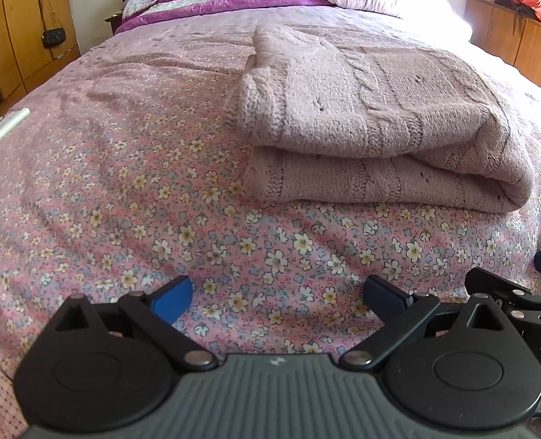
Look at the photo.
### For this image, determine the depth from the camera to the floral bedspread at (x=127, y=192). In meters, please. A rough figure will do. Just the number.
0.16

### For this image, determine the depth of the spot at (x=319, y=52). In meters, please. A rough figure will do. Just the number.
0.17

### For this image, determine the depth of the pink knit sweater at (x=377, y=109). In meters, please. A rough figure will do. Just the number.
0.13

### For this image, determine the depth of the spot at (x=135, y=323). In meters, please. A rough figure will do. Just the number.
0.08

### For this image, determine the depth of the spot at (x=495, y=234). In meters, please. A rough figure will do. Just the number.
0.16

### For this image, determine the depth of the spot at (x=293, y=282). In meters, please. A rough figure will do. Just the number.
0.15

